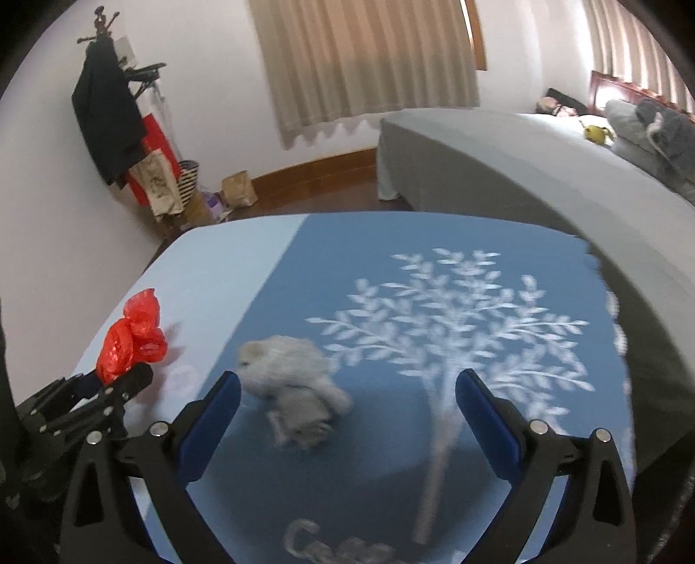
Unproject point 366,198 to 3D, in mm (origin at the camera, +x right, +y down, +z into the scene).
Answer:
(113, -603, 1569)

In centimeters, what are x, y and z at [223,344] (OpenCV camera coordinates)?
(-10.3, 4.0, 20.2)

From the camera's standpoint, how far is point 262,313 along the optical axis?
0.715 ft

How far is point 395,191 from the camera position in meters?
1.415

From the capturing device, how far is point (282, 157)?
177.6cm

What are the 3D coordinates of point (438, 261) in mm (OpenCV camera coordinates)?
(78, -29, 220)

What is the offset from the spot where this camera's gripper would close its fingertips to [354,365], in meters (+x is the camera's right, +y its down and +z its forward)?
(0.003, 0.008, 0.039)

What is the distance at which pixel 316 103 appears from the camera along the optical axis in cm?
147.2

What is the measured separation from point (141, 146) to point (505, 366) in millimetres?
1311

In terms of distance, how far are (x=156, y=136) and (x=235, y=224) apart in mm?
1096

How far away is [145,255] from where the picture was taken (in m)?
1.227

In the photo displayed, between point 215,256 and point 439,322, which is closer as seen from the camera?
point 439,322

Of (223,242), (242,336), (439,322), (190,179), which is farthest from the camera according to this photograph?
(190,179)

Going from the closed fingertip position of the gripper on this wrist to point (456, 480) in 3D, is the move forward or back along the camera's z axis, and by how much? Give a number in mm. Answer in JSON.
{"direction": "back", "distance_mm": 25}

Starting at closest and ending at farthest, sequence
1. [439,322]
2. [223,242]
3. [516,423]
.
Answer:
[516,423]
[439,322]
[223,242]

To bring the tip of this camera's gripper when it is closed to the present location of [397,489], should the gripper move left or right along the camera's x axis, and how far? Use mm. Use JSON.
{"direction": "right", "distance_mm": 24}

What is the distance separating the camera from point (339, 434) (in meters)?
0.136

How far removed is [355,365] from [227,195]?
6.582 ft

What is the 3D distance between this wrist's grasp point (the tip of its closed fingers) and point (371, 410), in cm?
3.5

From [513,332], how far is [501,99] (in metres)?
2.570

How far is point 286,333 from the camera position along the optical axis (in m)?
0.198

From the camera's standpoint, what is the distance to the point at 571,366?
12.7cm

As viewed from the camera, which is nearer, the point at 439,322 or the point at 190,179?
the point at 439,322

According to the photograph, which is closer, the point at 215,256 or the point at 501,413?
the point at 501,413

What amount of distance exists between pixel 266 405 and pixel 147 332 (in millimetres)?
109

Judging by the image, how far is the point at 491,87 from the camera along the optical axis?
4.922ft

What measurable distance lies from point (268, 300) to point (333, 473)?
155 millimetres
